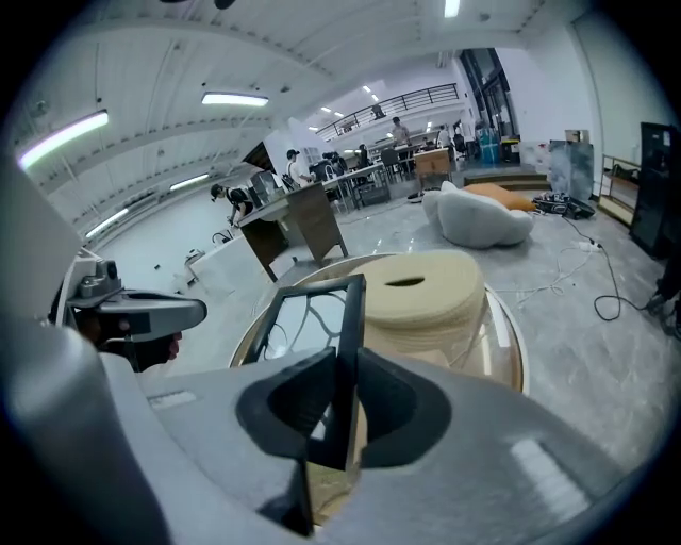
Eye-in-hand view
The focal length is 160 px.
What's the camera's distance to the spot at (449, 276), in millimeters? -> Roughly 205 millimeters.
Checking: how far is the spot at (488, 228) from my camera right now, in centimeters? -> Maybe 82.5 centimeters.
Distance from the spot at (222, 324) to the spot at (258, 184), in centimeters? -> Estimated: 452.7 centimeters.
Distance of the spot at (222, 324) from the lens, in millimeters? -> Somewhere near 1539 millimeters.
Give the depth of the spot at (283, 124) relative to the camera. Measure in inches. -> I'd say 115.6 inches.
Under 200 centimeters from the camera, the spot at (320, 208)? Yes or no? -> yes
